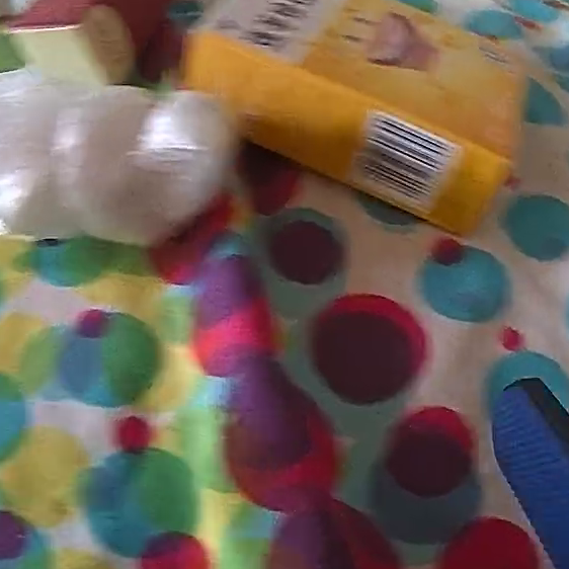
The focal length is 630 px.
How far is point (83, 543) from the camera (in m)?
0.11
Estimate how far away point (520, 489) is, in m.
0.09
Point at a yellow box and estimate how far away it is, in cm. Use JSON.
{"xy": [345, 81], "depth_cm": 14.8}
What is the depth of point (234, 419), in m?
0.12
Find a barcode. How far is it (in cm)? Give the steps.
Pixel: (401, 163)
Edge pixels: (361, 144), (443, 182)
Apparent size = sqrt((443 - 361)^2 + (182 - 144)^2) = 90 px
Actual size: about 2.3 cm
Distance from the camera = focal length * actual size / apparent size = 630 * 2.3 / 90 = 16.1 cm
